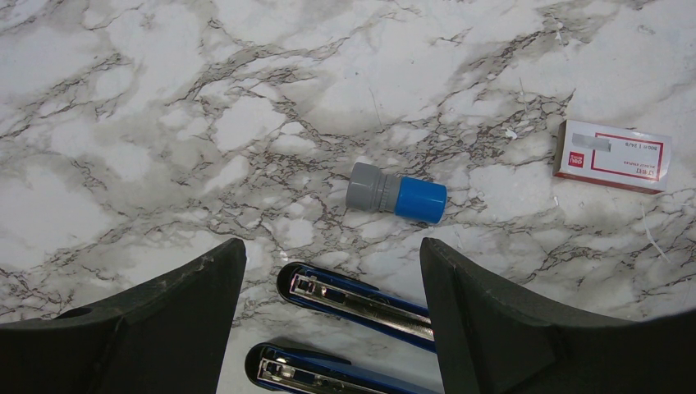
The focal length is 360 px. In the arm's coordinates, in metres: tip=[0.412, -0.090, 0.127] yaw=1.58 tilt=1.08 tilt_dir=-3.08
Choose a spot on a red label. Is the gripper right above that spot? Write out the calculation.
Red label: at (576, 160)
Where the gripper would land: (354, 258)
Gap right in the picture: about 0.154 m
Gap up in the picture: about 0.064 m
Picture right, in the arm's axes = (cos(yaw), sin(yaw)) = (cos(1.58), sin(1.58)) = (-0.009, 1.000)
Picture up, in the arm's axes = (-sin(yaw), cos(yaw)) = (-1.000, -0.009)
Move = gap right * picture right + gap up * picture up = 0.154 * (-0.009, 1.000) + 0.064 * (-1.000, -0.009) = (-0.065, 0.153) m
New position = tip + move = (0.412, -0.090) + (-0.065, 0.153) = (0.347, 0.063) m
Length of the move = sqrt((-0.065)^2 + 0.153^2) = 0.166 m
Lined up (within 0.02 m)? 0.166 >= 0.02, so no
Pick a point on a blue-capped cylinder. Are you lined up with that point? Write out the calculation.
Blue-capped cylinder: at (412, 197)
Where the gripper would land: (354, 258)
Gap right in the picture: about 0.040 m
Gap up in the picture: about 0.038 m
Picture right, in the arm's axes = (cos(yaw), sin(yaw)) = (cos(1.58), sin(1.58)) = (-0.009, 1.000)
Picture up, in the arm's axes = (-sin(yaw), cos(yaw)) = (-1.000, -0.009)
Move = gap right * picture right + gap up * picture up = 0.040 * (-0.009, 1.000) + 0.038 * (-1.000, -0.009) = (-0.038, 0.040) m
New position = tip + move = (0.412, -0.090) + (-0.038, 0.040) = (0.374, -0.050) m
Length of the move = sqrt((-0.038)^2 + 0.040^2) = 0.055 m
Lined up (within 0.02 m)? 0.055 >= 0.02, so no
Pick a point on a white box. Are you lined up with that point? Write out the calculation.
White box: at (610, 156)
Where the gripper would land: (354, 258)
Gap right in the picture: about 0.177 m
Gap up in the picture: about 0.065 m
Picture right, in the arm's axes = (cos(yaw), sin(yaw)) = (cos(1.58), sin(1.58)) = (-0.009, 1.000)
Picture up, in the arm's axes = (-sin(yaw), cos(yaw)) = (-1.000, -0.009)
Move = gap right * picture right + gap up * picture up = 0.177 * (-0.009, 1.000) + 0.065 * (-1.000, -0.009) = (-0.067, 0.176) m
New position = tip + move = (0.412, -0.090) + (-0.067, 0.176) = (0.345, 0.086) m
Length of the move = sqrt((-0.067)^2 + 0.176^2) = 0.188 m
Lined up (within 0.02 m)? 0.188 >= 0.02, so no
